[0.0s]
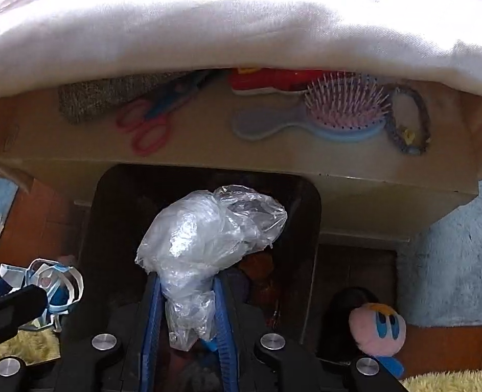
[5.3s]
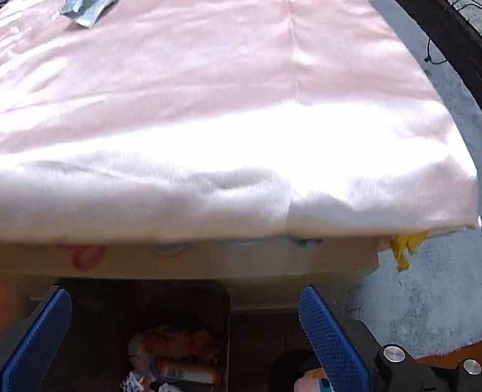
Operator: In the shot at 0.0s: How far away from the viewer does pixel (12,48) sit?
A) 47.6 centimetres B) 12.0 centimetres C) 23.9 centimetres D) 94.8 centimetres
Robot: B)
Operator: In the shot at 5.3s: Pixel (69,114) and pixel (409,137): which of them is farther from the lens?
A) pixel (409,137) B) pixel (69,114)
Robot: B)
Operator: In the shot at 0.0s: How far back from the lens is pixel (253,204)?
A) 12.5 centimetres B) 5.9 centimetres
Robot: A)
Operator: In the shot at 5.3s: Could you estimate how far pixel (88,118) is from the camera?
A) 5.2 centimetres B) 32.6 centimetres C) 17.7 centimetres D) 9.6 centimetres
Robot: C)
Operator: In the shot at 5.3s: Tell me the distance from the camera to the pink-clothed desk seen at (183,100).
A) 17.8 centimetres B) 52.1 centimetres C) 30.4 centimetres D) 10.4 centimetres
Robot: A)
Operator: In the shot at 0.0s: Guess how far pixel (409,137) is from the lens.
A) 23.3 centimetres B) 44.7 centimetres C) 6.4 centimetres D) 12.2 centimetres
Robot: A)
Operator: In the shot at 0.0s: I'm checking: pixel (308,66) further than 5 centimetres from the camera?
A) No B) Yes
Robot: B)
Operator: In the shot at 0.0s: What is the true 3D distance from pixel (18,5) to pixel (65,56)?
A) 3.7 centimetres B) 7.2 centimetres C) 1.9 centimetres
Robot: B)
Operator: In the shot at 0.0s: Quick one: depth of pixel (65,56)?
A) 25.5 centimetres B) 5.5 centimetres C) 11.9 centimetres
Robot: C)
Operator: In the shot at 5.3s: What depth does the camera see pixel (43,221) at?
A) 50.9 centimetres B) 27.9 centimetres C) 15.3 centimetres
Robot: C)
